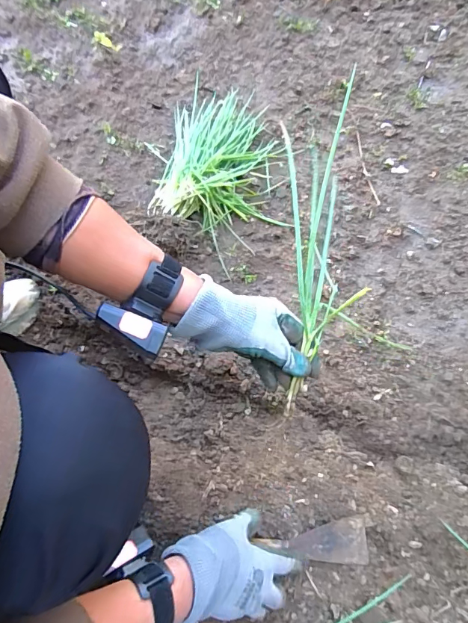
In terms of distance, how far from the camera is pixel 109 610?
367 mm

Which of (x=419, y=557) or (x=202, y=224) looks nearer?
(x=419, y=557)

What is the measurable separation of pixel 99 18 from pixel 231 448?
1.104m

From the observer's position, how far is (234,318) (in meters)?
0.424

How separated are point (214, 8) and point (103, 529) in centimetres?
123.2

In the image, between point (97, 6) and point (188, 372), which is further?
point (97, 6)

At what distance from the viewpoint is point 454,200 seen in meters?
0.820

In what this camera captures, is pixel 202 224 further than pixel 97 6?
No

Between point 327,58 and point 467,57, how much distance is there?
0.321 m

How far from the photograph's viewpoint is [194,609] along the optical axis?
1.372 feet

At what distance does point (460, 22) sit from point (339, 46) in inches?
11.30

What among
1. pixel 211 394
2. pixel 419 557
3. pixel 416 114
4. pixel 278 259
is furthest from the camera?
pixel 416 114

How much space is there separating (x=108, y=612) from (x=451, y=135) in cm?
99.2

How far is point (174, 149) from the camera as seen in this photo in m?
0.846

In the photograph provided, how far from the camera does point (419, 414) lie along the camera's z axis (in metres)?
0.642

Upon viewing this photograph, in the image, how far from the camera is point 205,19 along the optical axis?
42.15 inches

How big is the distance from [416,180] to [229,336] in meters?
0.635

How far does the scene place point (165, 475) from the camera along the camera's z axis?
0.595m

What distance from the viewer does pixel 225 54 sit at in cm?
100.2

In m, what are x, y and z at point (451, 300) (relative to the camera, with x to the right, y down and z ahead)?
(0.386, -0.019, 0.741)

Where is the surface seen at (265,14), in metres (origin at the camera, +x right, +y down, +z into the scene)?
(0.080, -0.763, 1.070)

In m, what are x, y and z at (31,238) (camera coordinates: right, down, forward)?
(-0.178, -0.064, 0.365)

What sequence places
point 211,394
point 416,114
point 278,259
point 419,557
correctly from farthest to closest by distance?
point 416,114
point 278,259
point 211,394
point 419,557
